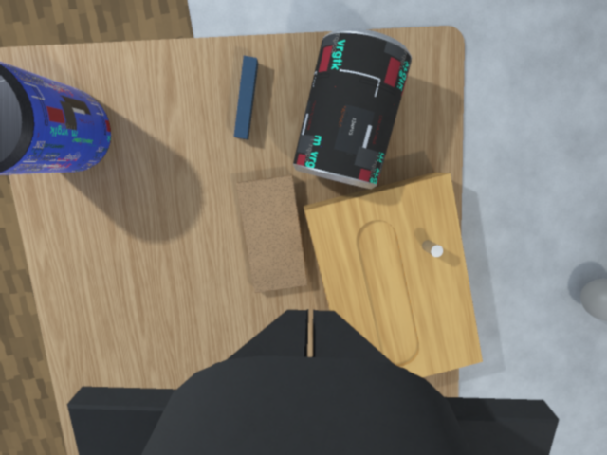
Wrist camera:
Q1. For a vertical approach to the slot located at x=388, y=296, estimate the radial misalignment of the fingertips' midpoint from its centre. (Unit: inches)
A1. 4.4 inches.

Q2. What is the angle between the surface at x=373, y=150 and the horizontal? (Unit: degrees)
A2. 33 degrees.

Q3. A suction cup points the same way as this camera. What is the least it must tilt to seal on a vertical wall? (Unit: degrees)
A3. 79 degrees.

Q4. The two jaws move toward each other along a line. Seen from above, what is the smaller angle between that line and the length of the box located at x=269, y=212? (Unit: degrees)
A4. 82 degrees.

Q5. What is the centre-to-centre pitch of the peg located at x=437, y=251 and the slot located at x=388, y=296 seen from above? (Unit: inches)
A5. 2.3 inches.

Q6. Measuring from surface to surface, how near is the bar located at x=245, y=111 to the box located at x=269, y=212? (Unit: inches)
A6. 1.5 inches.

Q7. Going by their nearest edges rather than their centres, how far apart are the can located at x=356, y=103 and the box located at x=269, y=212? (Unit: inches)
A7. 0.4 inches.

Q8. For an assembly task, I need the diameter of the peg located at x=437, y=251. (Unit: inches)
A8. 0.4 inches.

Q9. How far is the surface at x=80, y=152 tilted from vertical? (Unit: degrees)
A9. 0 degrees.

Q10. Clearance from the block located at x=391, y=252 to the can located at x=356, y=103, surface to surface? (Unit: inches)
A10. 0.2 inches.

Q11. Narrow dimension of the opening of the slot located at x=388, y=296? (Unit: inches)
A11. 1.5 inches.

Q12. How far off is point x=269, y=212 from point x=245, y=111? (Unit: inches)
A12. 3.6 inches.

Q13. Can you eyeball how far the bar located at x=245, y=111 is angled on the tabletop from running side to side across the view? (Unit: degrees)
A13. 81 degrees.

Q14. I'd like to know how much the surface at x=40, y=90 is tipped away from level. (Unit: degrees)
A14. 90 degrees.

